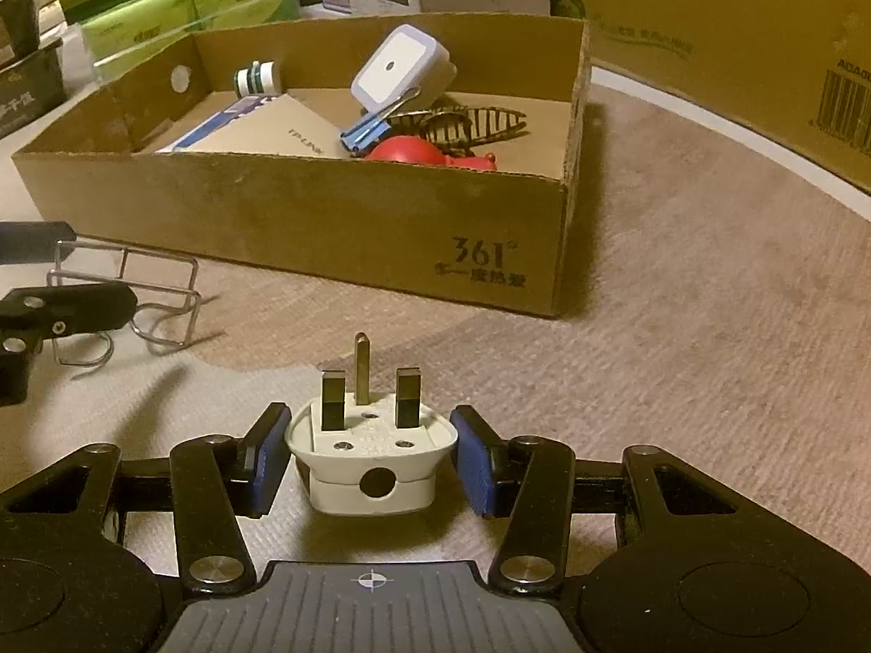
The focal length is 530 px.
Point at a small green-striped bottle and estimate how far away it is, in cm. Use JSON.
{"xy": [255, 76], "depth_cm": 39.2}
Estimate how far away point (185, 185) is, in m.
0.234
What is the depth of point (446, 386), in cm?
19.5
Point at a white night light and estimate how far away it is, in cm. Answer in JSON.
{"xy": [401, 69], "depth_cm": 32.0}
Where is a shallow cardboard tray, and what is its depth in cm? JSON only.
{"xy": [301, 224], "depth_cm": 22.4}
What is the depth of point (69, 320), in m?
0.155
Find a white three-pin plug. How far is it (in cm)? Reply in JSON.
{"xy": [370, 445], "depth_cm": 12.3}
